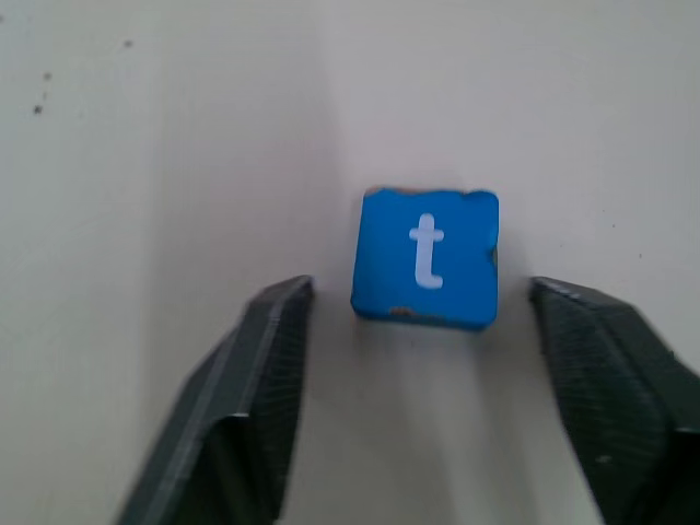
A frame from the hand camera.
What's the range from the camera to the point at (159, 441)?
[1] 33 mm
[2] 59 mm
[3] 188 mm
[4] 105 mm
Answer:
2
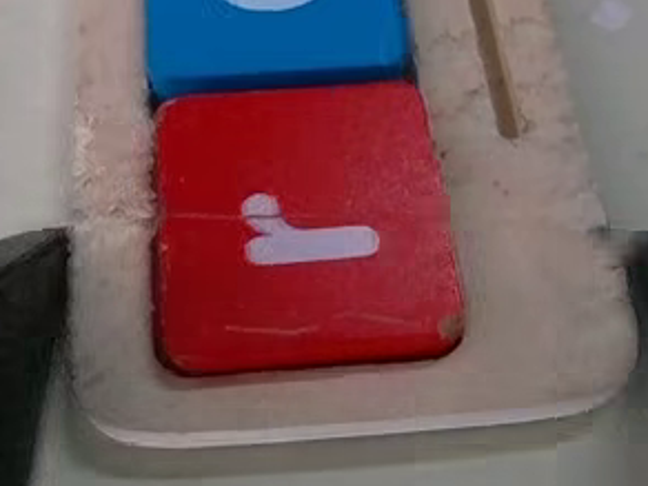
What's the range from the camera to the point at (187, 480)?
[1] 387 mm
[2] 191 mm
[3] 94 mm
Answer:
3
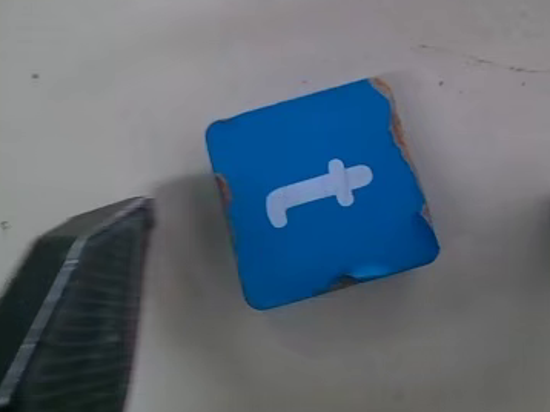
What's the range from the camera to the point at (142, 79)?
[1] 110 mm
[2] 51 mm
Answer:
1
